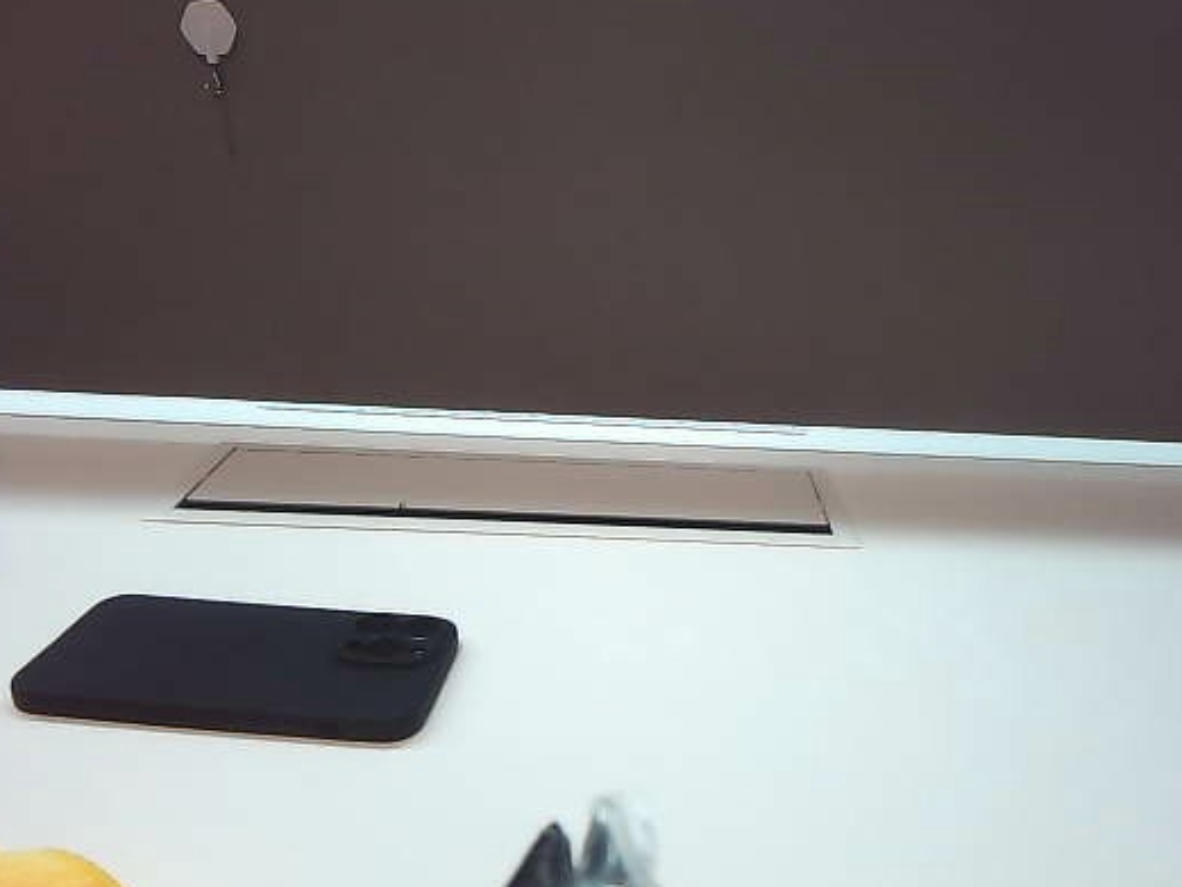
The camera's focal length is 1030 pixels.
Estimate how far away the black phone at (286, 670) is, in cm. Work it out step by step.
Actual size ≈ 16.6 cm
Opposite edges: (41, 652), (444, 682)
Apparent size = √((444 - 41)² + (682 - 652)²) = 404 px
Depth = focal length × actual size / apparent size = 1030 × 16.6 / 404 = 42.3 cm
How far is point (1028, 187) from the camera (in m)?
0.659
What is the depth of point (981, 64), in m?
0.630
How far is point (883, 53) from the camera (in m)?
0.625
